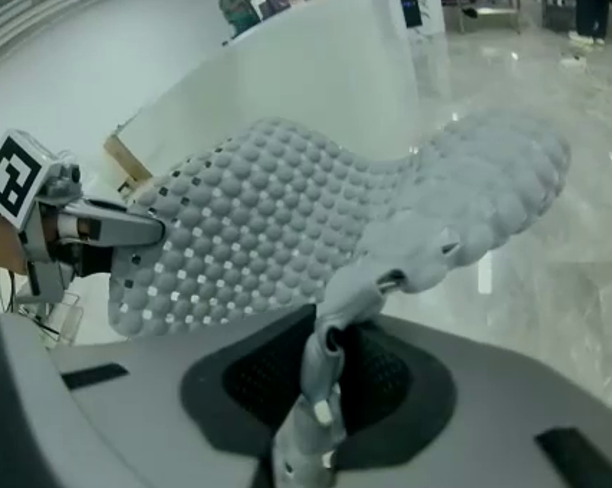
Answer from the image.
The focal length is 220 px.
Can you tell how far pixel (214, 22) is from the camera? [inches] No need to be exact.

102 in

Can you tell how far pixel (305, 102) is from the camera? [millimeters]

395 mm

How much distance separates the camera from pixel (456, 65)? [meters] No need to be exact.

0.96 m

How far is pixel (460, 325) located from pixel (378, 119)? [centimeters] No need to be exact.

48 cm

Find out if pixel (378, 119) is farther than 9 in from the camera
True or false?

true

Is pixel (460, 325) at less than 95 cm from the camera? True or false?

true

